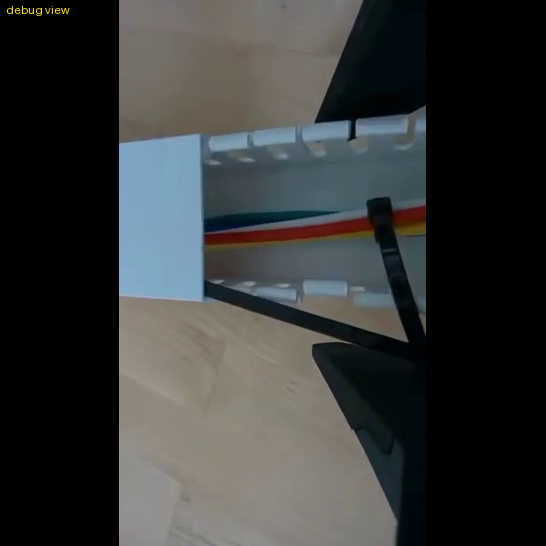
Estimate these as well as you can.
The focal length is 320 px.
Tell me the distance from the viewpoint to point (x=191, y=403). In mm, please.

157

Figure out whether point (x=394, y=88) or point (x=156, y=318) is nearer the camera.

point (x=394, y=88)

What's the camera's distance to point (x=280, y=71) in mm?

131

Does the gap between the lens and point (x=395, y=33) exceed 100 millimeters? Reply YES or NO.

NO.

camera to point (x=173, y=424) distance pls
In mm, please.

161

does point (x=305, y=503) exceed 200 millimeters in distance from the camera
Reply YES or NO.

NO.

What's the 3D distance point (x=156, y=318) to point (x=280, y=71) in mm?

124

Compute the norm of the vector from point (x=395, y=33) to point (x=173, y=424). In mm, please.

174

